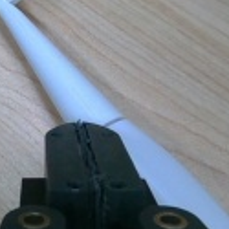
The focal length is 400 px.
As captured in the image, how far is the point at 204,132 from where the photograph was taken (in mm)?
131

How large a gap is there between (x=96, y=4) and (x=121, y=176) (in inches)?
3.40

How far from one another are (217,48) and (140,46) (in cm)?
2.5

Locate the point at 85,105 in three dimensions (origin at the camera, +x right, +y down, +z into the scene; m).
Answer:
(-0.008, -0.002, 0.108)

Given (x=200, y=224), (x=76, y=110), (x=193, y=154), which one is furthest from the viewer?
(x=193, y=154)

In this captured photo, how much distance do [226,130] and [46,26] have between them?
7.1cm

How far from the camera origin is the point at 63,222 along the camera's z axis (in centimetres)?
6.9

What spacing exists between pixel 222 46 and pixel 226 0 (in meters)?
0.019

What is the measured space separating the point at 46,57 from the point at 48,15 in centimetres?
2.2

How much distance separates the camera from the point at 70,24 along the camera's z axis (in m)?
0.145

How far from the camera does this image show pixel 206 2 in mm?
150

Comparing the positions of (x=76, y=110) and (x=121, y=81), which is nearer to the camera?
(x=76, y=110)

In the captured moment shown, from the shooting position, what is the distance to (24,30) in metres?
0.138

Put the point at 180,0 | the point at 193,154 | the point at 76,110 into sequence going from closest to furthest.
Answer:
the point at 76,110
the point at 193,154
the point at 180,0

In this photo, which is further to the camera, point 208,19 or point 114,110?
point 208,19

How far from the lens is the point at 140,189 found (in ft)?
0.256

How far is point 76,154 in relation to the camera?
0.087 m

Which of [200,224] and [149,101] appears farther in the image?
[149,101]

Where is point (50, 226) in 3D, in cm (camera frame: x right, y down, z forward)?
(-1.1, 1.9, 6.7)

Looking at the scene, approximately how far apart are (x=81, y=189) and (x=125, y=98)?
2.43 inches

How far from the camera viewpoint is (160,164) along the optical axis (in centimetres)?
10.6

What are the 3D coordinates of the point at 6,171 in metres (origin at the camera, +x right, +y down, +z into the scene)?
(-0.034, 0.018, 0.122)

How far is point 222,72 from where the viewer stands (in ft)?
0.458
